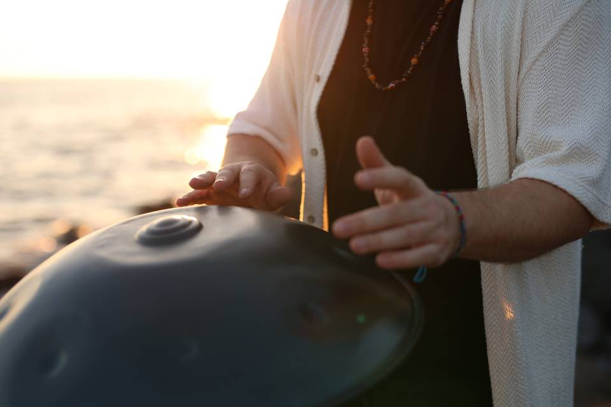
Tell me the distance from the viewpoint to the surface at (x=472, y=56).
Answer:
About 41.4 inches from the camera.
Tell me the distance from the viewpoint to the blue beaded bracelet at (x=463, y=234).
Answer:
About 32.7 inches from the camera.
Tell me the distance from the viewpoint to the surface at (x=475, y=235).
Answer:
About 33.5 inches from the camera.
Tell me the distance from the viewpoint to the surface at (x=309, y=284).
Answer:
About 30.7 inches from the camera.
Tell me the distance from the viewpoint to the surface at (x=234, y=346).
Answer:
About 28.3 inches from the camera.
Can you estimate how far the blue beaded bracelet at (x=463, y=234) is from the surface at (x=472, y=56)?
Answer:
~12.2 inches
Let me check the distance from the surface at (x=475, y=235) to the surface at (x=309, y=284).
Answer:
Best guess: 7.2 inches.
